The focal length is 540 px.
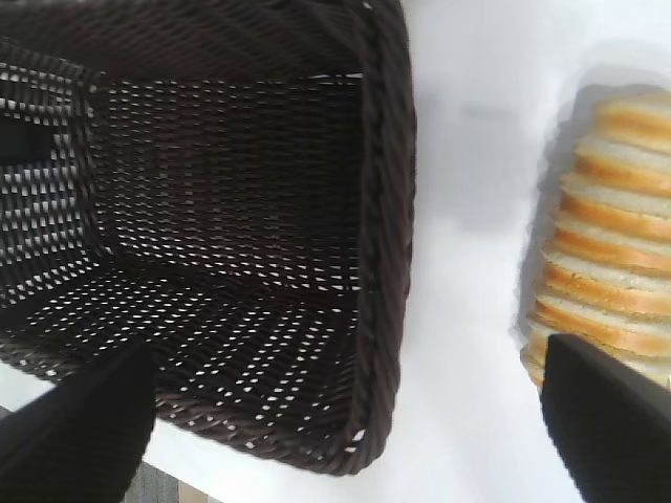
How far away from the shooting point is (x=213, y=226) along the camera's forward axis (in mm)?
404

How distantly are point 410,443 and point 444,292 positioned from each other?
0.354 feet

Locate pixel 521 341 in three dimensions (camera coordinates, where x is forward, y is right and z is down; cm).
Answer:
(32.5, 11.0, 6.1)

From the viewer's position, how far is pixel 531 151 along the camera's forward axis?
31.0cm

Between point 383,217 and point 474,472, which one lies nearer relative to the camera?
point 383,217

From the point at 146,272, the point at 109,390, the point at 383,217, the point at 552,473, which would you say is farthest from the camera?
the point at 146,272

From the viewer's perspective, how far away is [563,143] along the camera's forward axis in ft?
0.991

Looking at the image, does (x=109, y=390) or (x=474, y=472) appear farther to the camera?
(x=474, y=472)

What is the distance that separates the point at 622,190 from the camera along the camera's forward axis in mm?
262

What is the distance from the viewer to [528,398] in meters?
0.324

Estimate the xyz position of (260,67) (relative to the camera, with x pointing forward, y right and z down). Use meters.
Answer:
(0.352, -0.051, -0.113)

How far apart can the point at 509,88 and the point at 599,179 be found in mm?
78

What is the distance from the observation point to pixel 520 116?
31.1cm

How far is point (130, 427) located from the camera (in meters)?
0.109

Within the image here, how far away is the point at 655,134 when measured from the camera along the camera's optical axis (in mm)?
253

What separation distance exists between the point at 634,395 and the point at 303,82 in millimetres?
307

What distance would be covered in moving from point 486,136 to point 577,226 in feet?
0.255

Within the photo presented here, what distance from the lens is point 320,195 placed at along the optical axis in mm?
364

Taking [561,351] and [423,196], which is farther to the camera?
[423,196]

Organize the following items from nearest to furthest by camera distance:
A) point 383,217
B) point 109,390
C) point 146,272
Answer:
point 109,390 → point 383,217 → point 146,272

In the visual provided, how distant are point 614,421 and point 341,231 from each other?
10.77 inches

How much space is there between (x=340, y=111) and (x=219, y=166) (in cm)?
10.3

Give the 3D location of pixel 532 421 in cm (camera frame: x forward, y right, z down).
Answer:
(32.4, 11.5, 10.9)
